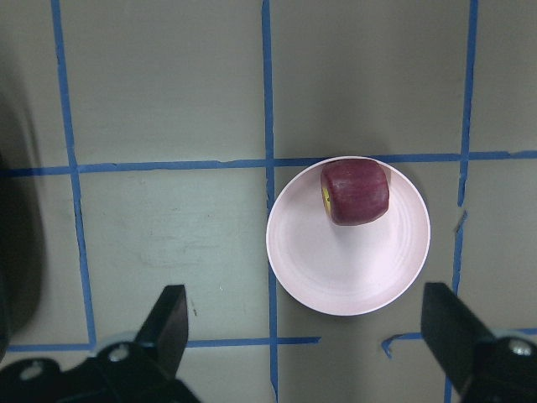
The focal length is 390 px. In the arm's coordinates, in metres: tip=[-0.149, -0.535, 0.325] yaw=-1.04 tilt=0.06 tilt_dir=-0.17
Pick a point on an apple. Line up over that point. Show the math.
Apple: pixel (355, 191)
Where the gripper would land: (280, 191)
Offset right in the image ≈ 0.077 m
Offset up in the image ≈ 0.007 m
Image right, in the arm's axes = (cos(yaw), sin(yaw)) = (cos(-1.04), sin(-1.04)) = (0.506, -0.862)
Image up, in the arm's axes = (-sin(yaw), cos(yaw)) = (0.862, 0.506)
Move = offset right × image right + offset up × image up = 0.077 × (0.506, -0.862) + 0.007 × (0.862, 0.506) = (0.045, -0.063) m
New position = tip + move = (-0.149, -0.535) + (0.045, -0.063) = (-0.104, -0.598) m
Length of the move = √(0.045² + (-0.063)²) = 0.077 m
Lined up to begin with (within 0.02 m)? 0.077 ≥ 0.02, so no
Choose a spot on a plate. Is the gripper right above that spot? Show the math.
Plate: pixel (341, 270)
Where the gripper would land: (280, 191)
Offset right in the image ≈ 0.078 m
Offset up in the image ≈ -0.107 m
Image right, in the arm's axes = (cos(yaw), sin(yaw)) = (cos(-1.04), sin(-1.04)) = (0.506, -0.862)
Image up, in the arm's axes = (-sin(yaw), cos(yaw)) = (0.862, 0.506)
Move = offset right × image right + offset up × image up = 0.078 × (0.506, -0.862) + (-0.107) × (0.862, 0.506) = (-0.053, -0.121) m
New position = tip + move = (-0.149, -0.535) + (-0.053, -0.121) = (-0.202, -0.656) m
Length of the move = √((-0.053)² + (-0.121)²) = 0.132 m
Lined up (within 0.02 m)? 0.132 ≥ 0.02, so no
